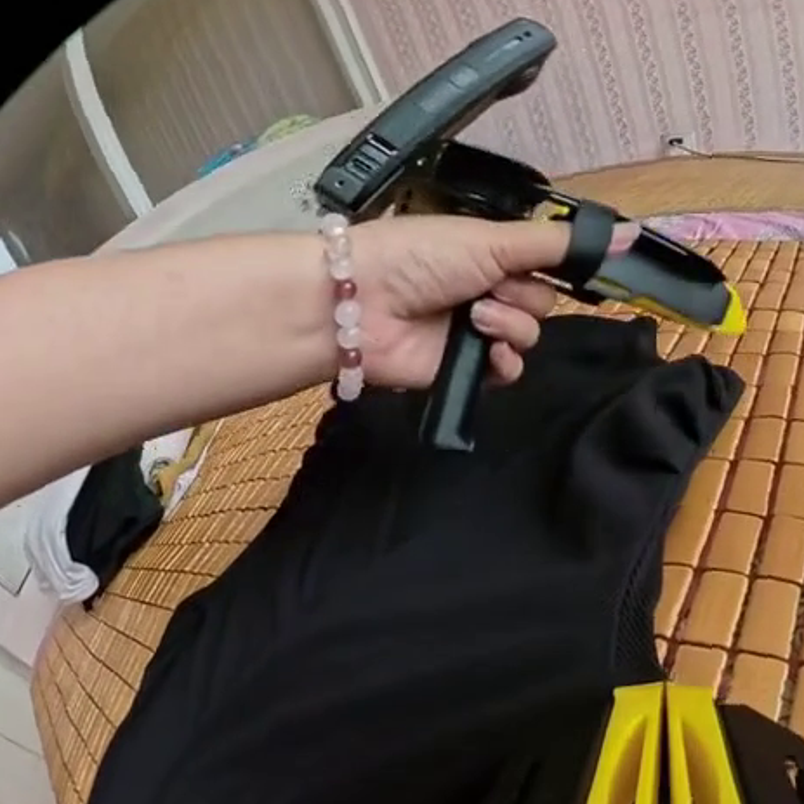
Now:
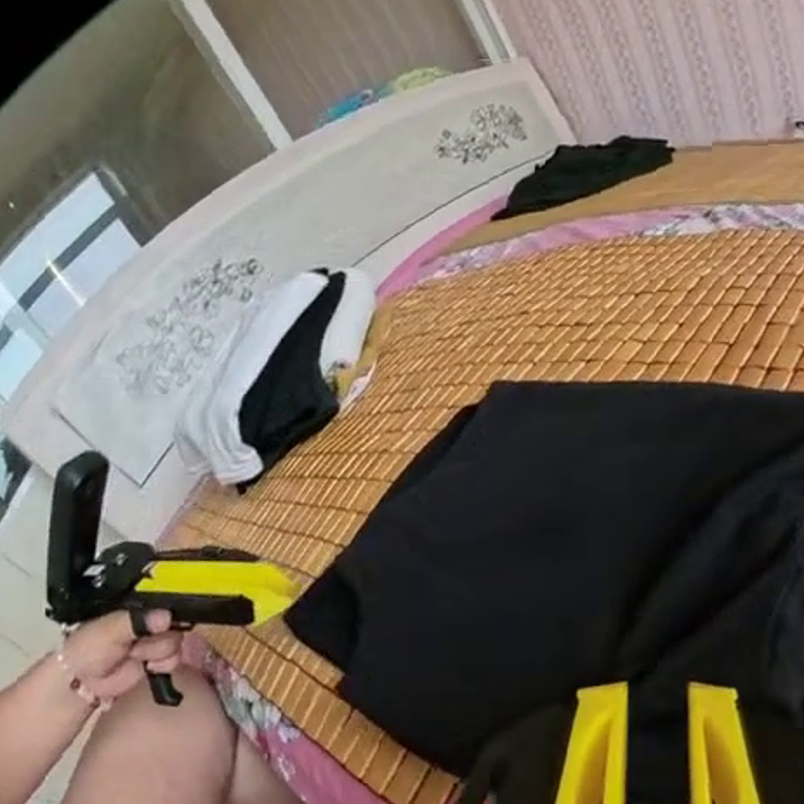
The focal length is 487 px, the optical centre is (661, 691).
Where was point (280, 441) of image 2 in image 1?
[111, 554]
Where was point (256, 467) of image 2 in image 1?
[92, 584]
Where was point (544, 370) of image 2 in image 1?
hidden
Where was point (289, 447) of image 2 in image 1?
[122, 557]
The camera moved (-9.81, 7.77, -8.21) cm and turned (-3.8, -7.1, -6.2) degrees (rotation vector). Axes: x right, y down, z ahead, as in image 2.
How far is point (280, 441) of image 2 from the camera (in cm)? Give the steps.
Same point in image 1: (111, 554)
Lens distortion: too large to triangulate
Depth ≈ 52.7 cm
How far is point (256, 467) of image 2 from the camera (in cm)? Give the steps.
Same point in image 1: (92, 584)
Lens distortion: too large to triangulate
Depth ≈ 52.6 cm
